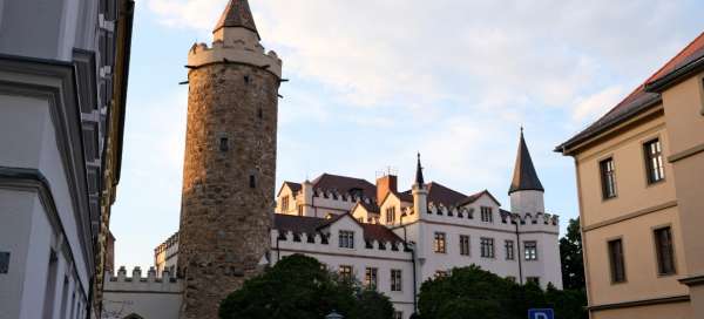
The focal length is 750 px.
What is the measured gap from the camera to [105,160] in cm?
1562

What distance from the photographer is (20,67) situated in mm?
5035

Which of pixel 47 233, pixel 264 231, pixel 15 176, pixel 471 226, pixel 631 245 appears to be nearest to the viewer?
pixel 15 176

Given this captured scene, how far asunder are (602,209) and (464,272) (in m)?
15.9

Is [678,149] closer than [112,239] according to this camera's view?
Yes

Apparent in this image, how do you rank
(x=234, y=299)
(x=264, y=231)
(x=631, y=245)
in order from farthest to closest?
(x=264, y=231) → (x=234, y=299) → (x=631, y=245)

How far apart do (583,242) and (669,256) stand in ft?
11.4

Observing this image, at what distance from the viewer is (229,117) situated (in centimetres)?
4019

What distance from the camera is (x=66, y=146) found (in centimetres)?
596

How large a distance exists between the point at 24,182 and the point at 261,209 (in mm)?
35019

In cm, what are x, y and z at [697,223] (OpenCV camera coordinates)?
(748, 138, 1619)

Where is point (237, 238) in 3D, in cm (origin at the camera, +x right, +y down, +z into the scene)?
(-592, 410, 3872)

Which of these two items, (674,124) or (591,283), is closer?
(674,124)

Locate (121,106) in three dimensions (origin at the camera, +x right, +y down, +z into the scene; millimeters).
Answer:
(-7441, -1723, 24141)

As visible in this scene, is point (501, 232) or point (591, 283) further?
point (501, 232)

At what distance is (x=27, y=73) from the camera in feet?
16.6

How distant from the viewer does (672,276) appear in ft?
60.3

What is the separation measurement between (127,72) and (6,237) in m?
17.9

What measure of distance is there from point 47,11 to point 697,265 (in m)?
14.7

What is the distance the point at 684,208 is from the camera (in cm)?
1664

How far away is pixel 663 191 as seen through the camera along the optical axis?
1917 centimetres

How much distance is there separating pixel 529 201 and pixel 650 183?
3453 cm

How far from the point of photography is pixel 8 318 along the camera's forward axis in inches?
187
